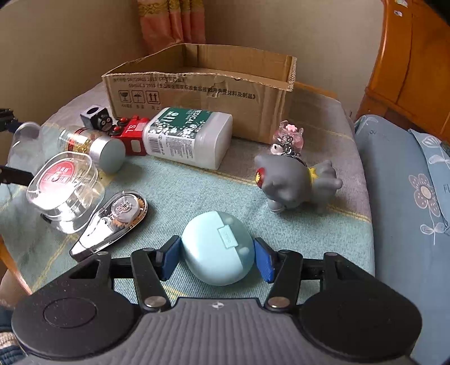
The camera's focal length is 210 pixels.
the pale mint oval case at pixel x=218, y=245_width:
0.04 m
farthest of the cardboard box at pixel x=249, y=84 and the pale mint oval case at pixel x=218, y=245:
The cardboard box
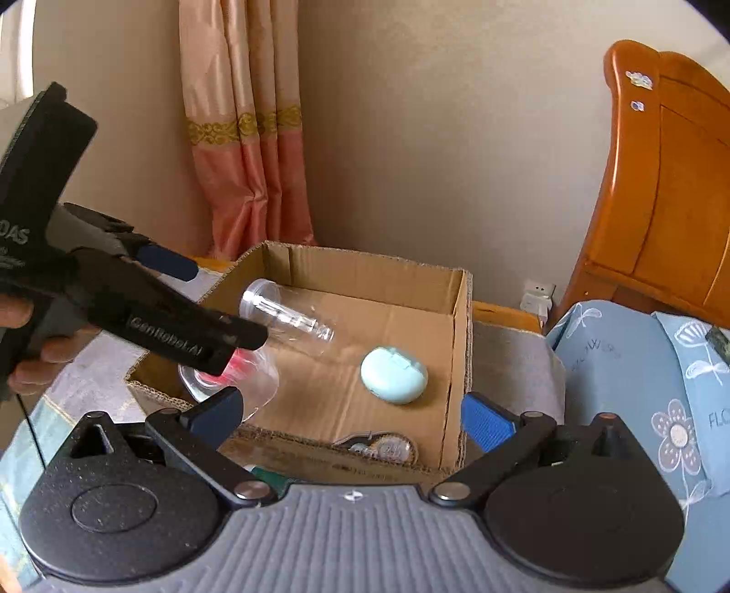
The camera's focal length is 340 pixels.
farthest of the pale mint oval case and the grey cloth at pixel x=518, y=371:
The grey cloth
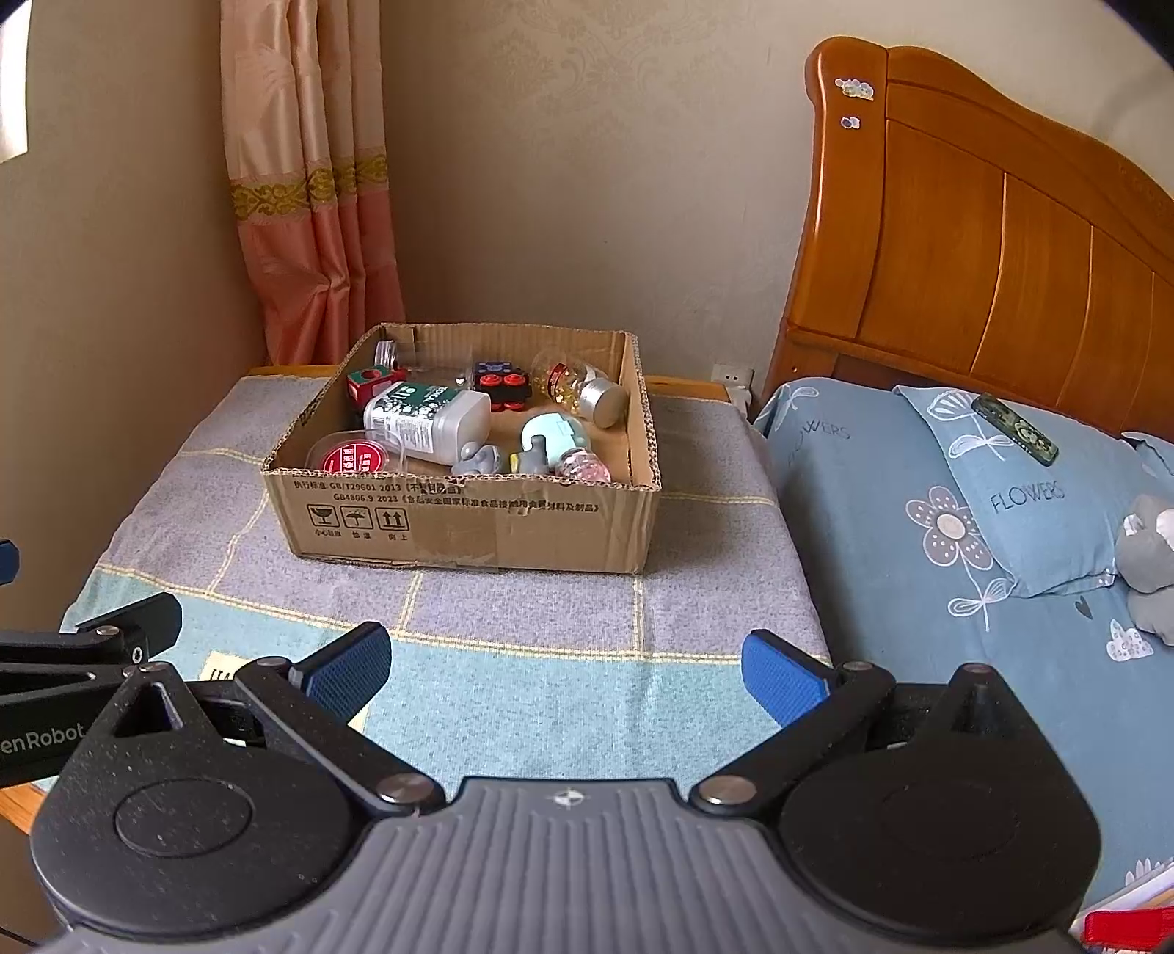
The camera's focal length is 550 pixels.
farthest of the cardboard box and the white bottle:
The white bottle
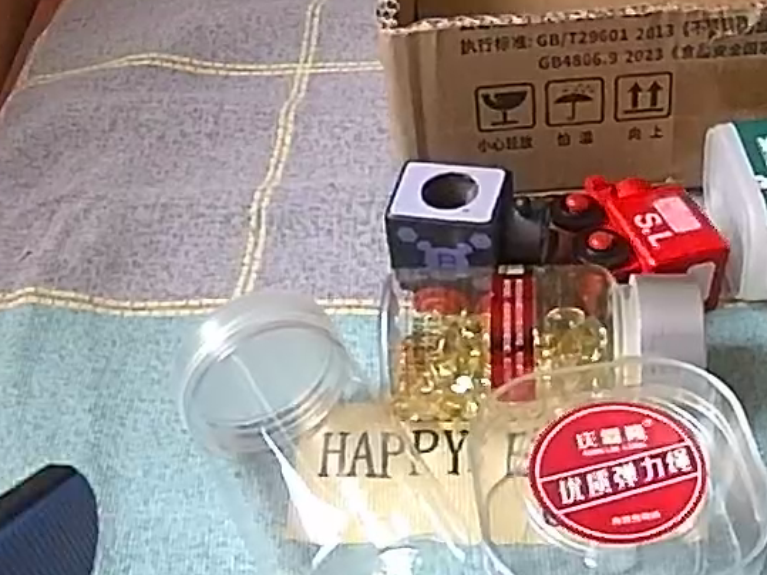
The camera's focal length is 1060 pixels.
farthest of the red label at pixel x=618, y=474 and the red toy:
The red toy
